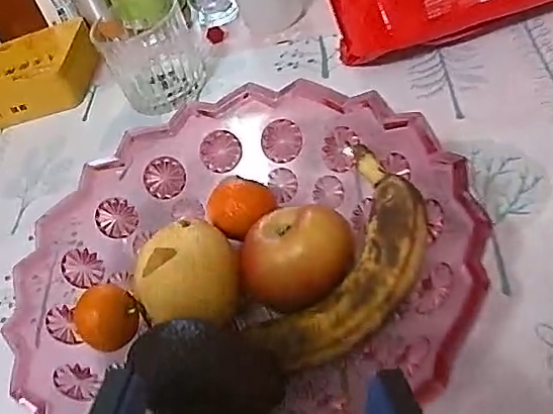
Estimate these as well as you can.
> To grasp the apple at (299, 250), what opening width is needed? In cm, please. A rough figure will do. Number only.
6
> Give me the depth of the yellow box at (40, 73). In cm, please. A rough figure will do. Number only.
57
